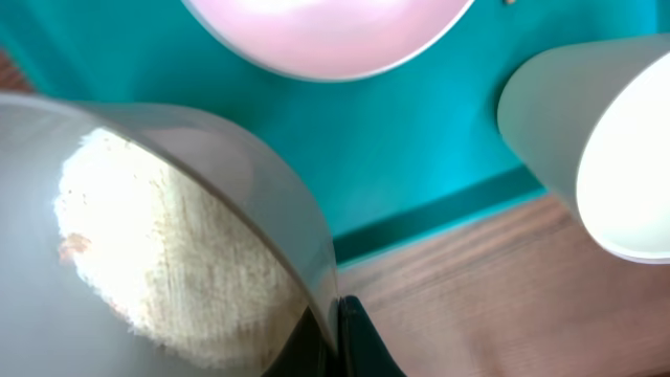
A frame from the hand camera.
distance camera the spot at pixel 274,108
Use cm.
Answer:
18.4 cm.
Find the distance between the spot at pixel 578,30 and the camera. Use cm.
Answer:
16.6 cm.
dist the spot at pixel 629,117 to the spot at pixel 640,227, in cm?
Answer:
4.6 cm.
